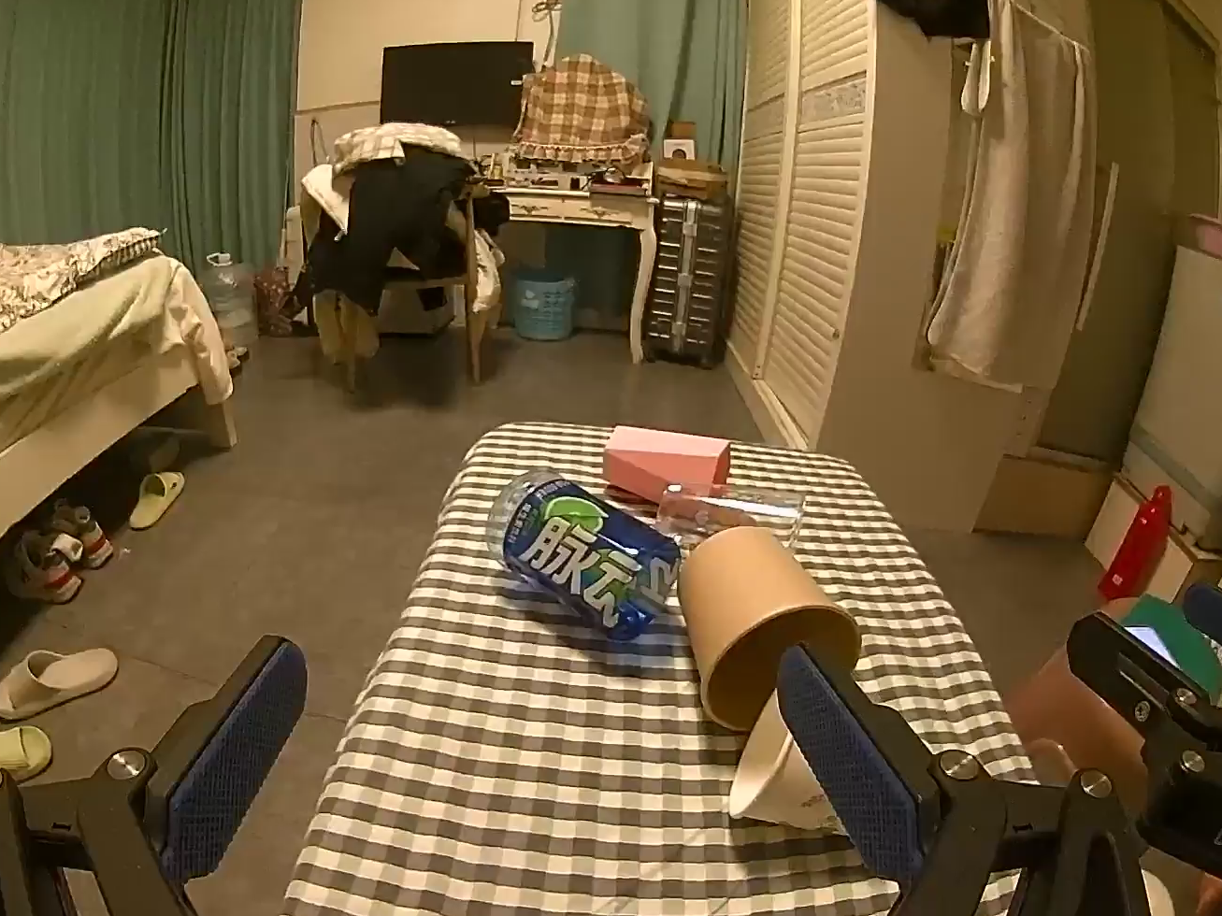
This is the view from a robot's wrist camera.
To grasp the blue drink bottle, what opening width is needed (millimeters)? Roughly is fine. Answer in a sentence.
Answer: The width across the blue drink bottle works out to 65 mm.
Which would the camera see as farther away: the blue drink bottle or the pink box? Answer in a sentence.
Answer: Of the blue drink bottle and the pink box, the one farther from the camera is the pink box.
